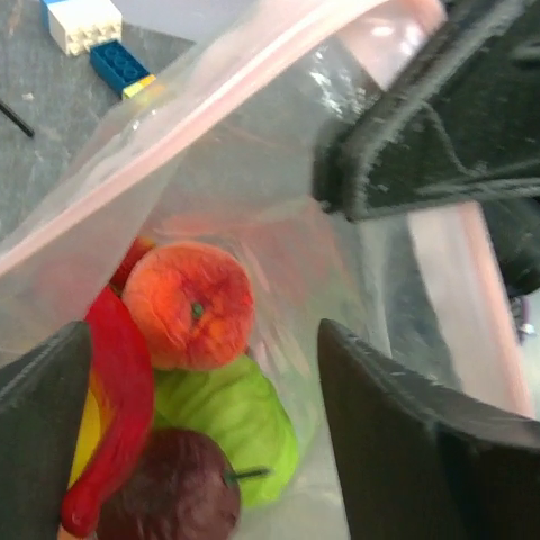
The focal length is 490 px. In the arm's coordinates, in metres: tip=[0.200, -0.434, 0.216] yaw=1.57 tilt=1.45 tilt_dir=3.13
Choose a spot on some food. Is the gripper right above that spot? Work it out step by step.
Food: at (176, 503)
Where the gripper would land: (202, 332)
Error right in the picture: about -0.002 m
Error up in the picture: about -0.043 m
Picture right, in the arm's axes = (cos(yaw), sin(yaw)) = (cos(1.57), sin(1.57)) = (0.001, 1.000)
Picture up, in the arm's axes = (-sin(yaw), cos(yaw)) = (-1.000, 0.001)
Move = error right * picture right + error up * picture up = -0.002 * (0.001, 1.000) + (-0.043) * (-1.000, 0.001) = (0.043, -0.002) m
Goal = tip + move = (0.200, -0.434) + (0.043, -0.002) = (0.243, -0.436) m
Length of the move = sqrt(0.043^2 + (-0.002)^2) = 0.043 m
Lined up (within 0.02 m)? 0.043 >= 0.02, so no
